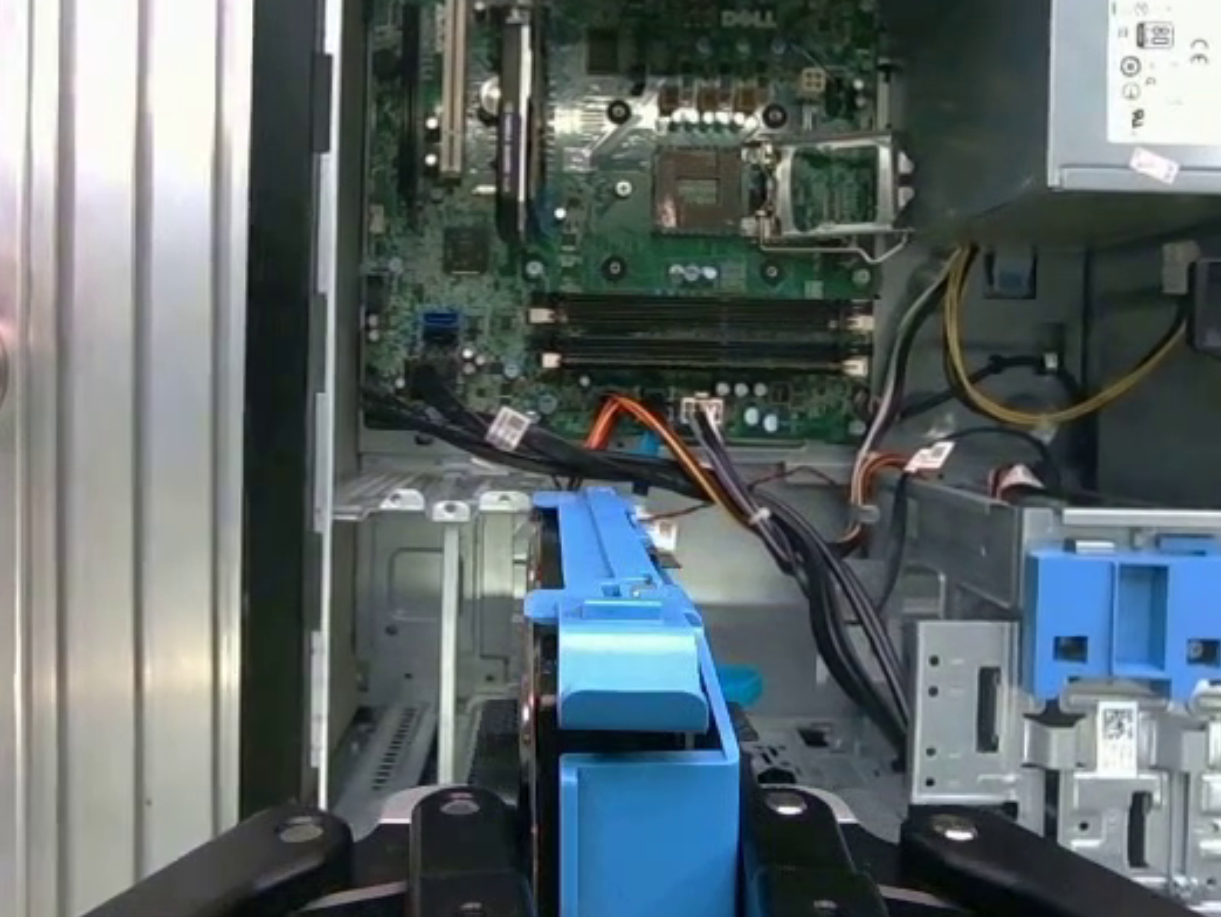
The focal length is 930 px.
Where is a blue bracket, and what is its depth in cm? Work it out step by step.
Position in the image: (1177, 618)
Endpoints: (1156, 683), (1158, 541)
Size in the image = √((1158 − 1156)² + (683 − 541)²) = 142 px
Physical size ≈ 4.5 cm
Distance from the camera = focal length × physical size ÷ size in the image = 930 × 4.5 ÷ 142 = 29.5 cm
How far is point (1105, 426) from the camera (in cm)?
42.6
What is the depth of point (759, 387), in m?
0.433
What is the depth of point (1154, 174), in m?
0.303
